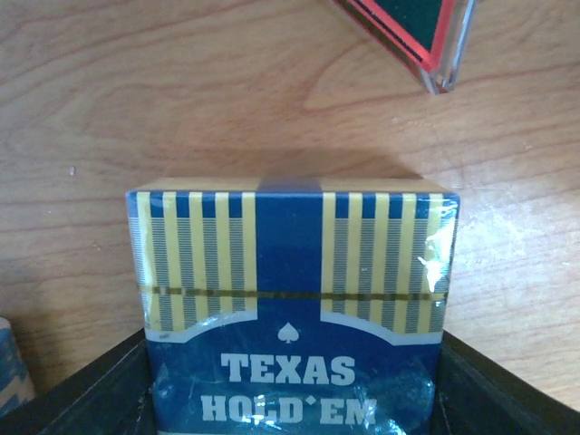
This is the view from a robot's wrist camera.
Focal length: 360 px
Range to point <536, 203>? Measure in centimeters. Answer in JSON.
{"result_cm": 8.7}
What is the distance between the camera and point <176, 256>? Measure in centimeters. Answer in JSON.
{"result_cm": 7.1}
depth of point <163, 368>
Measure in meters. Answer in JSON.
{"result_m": 0.077}
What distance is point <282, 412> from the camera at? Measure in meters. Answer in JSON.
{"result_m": 0.078}
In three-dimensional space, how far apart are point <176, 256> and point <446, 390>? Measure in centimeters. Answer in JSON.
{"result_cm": 6.2}
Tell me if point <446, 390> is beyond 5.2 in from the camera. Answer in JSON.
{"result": false}
